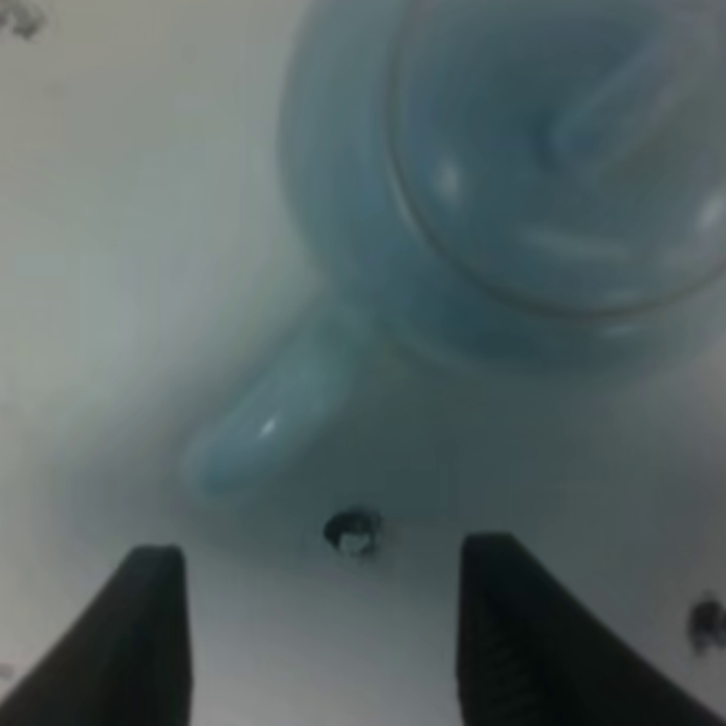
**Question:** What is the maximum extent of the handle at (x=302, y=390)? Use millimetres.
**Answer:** 46 millimetres

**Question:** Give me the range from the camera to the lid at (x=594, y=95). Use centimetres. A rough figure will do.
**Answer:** 18 centimetres

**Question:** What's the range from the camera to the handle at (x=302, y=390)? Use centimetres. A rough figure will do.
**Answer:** 19 centimetres

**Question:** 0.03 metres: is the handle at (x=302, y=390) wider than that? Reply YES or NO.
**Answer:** NO

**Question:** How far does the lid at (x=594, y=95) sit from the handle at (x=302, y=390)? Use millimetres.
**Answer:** 75 millimetres

